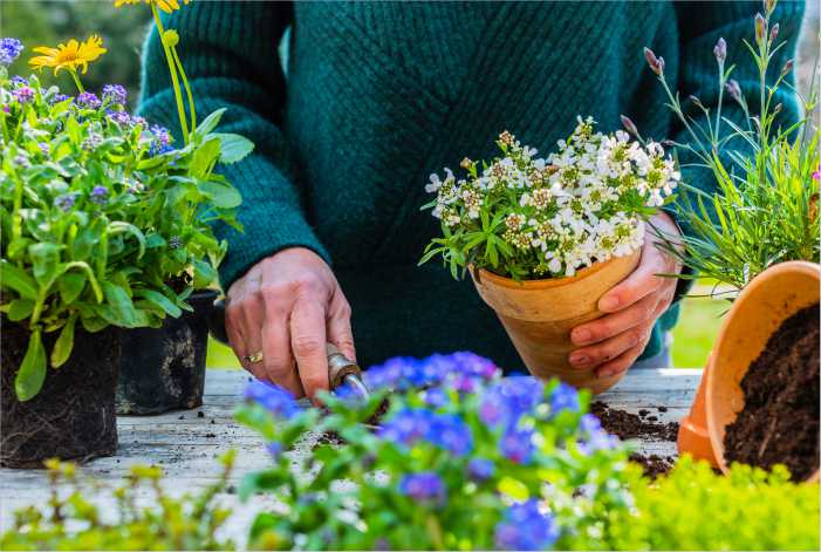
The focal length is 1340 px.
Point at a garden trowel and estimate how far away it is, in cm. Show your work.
Pixel: (335, 356)
Edges: (209, 317), (367, 387)
Apparent size = √((367 - 209)² + (387 - 317)²) = 173 px
True size ≈ 13.0 cm
Depth = focal length × true size / apparent size = 1340 × 13.0 / 173 = 100.7 cm
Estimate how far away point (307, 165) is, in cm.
132.0
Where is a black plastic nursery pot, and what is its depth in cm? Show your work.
Pixel: (166, 362)
Edges: (130, 414), (214, 291)
Apparent size = √((214 - 130)² + (414 - 291)²) = 149 px
True size ≈ 11.5 cm
Depth = focal length × true size / apparent size = 1340 × 11.5 / 149 = 103.4 cm
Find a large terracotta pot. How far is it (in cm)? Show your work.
Pixel: (741, 351)
Edges: (692, 454), (793, 261)
Apparent size = √((793 - 692)² + (454 - 261)²) = 218 px
True size ≈ 13.7 cm
Depth = focal length × true size / apparent size = 1340 × 13.7 / 218 = 84.2 cm
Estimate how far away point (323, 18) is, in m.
1.224
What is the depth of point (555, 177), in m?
0.949
